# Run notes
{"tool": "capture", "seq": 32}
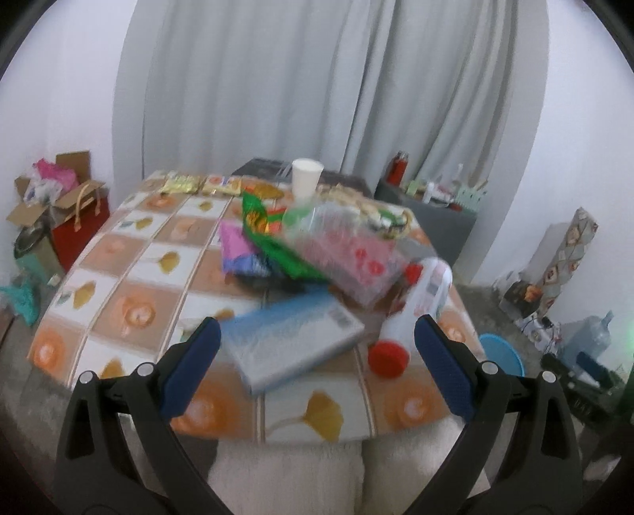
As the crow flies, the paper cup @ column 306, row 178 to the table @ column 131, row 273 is 392 mm.
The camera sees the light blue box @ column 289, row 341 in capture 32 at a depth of 232 mm.
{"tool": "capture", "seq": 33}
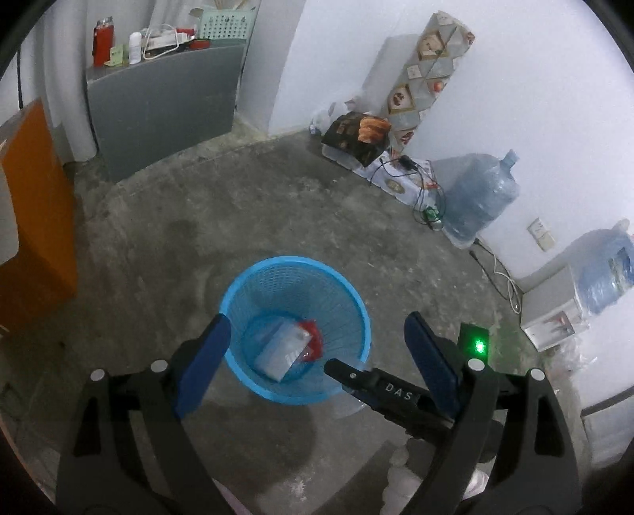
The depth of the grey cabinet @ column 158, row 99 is 536 mm.
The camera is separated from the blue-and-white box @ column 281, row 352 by 435 mm.
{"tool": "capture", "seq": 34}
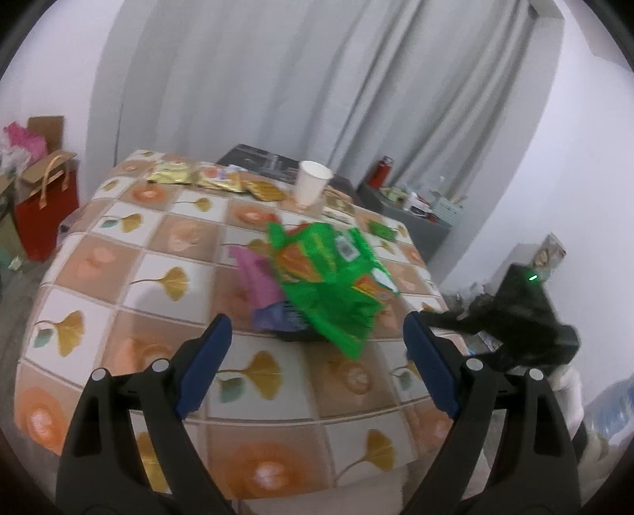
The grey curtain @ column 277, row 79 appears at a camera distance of 947 mm.
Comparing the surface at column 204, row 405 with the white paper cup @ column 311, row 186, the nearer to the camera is the surface at column 204, row 405.
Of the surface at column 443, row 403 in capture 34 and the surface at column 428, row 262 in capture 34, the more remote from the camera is the surface at column 428, row 262 in capture 34.
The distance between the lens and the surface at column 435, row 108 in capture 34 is 1178 mm.
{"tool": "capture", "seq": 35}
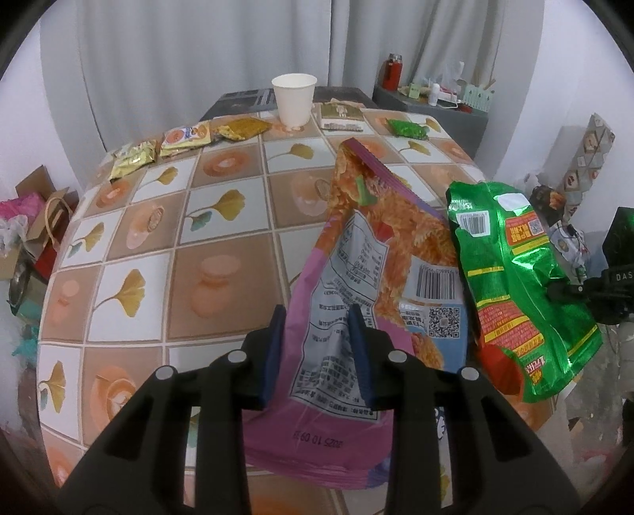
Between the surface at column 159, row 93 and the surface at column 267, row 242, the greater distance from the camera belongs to the surface at column 159, row 93.
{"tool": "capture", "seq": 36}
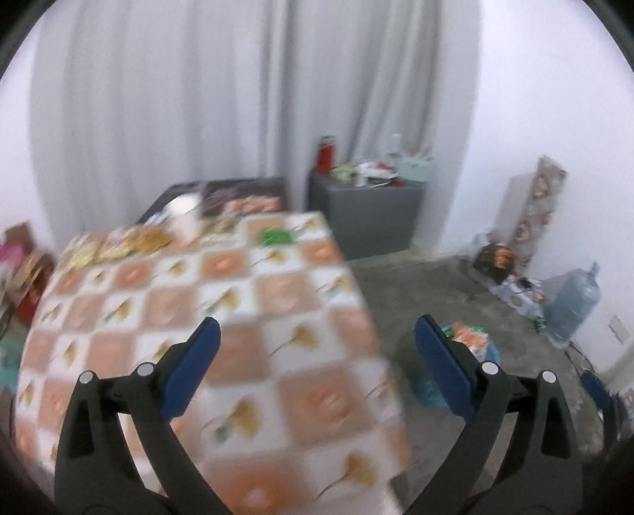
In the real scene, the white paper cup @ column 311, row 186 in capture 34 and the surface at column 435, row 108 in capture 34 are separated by 1243 mm, point to point.
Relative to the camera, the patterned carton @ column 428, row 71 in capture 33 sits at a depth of 699 mm.
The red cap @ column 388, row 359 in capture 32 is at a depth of 225 mm.
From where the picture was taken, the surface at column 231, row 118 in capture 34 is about 1003 mm away.
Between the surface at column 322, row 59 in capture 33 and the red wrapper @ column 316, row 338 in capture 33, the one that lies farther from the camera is the surface at column 322, row 59 in capture 33.
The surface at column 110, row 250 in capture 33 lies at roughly 540 mm from the camera.
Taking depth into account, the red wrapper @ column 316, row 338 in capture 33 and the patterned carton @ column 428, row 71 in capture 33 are 1037 mm apart.
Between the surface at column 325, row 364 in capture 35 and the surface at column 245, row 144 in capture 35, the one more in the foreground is the surface at column 325, row 364 in capture 35.
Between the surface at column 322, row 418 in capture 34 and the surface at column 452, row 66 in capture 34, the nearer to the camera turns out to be the surface at column 322, row 418 in capture 34.
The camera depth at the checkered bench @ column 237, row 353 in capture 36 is 290 mm.
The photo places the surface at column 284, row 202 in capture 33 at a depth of 814 mm.
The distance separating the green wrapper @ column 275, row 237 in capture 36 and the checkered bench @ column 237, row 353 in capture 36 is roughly 292 mm.
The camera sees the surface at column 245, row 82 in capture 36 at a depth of 851 mm.
